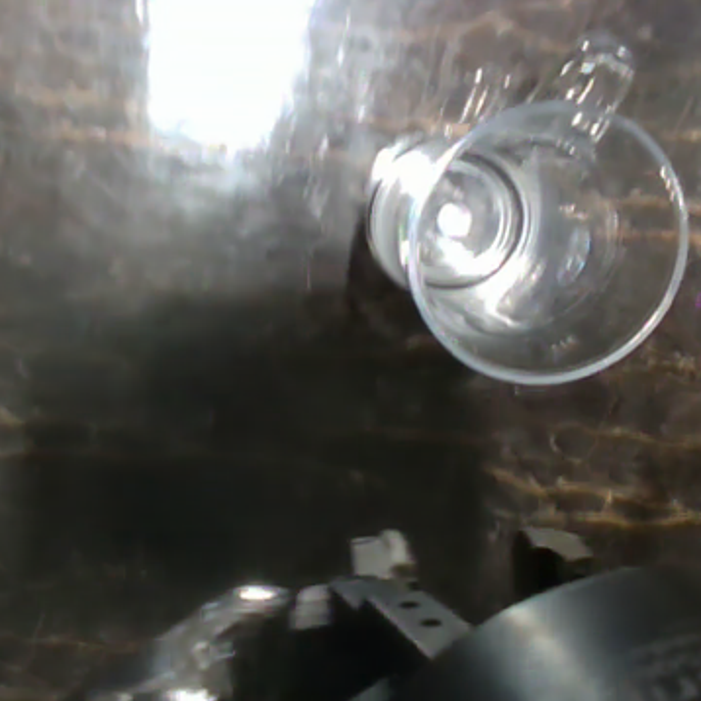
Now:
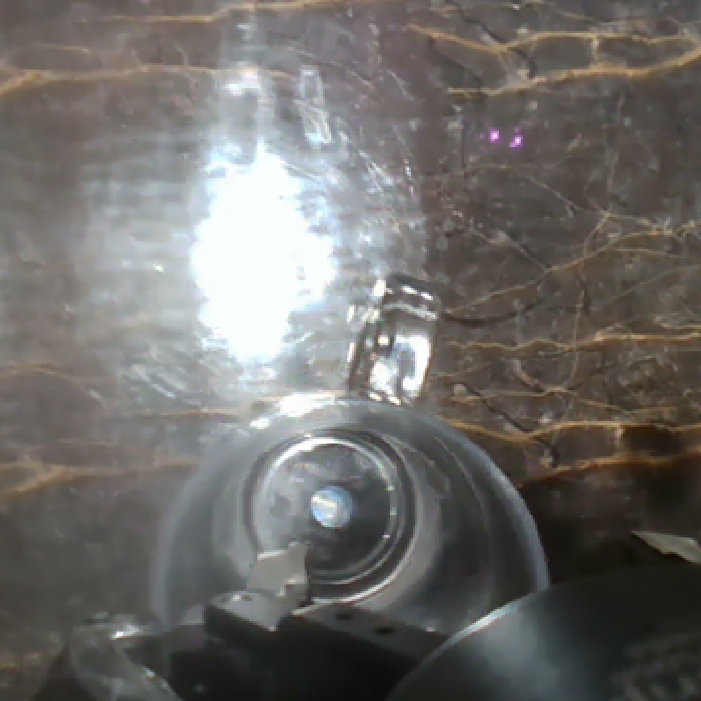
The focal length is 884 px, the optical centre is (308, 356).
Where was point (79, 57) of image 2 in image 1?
out of view
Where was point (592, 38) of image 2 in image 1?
out of view
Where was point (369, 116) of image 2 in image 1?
out of view
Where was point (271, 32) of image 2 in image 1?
out of view
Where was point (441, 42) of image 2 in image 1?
out of view
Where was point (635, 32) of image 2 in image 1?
out of view
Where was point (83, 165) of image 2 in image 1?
out of view
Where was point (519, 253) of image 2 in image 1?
[657, 44]
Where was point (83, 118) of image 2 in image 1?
out of view
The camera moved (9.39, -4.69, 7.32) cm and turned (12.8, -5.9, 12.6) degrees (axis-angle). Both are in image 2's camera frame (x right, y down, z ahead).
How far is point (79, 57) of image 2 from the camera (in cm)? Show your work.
Match in image 1: out of view, so can't triangulate
Depth ≈ 33.3 cm
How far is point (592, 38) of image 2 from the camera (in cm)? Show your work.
Match in image 1: out of view, so can't triangulate
Depth ≈ 33.7 cm
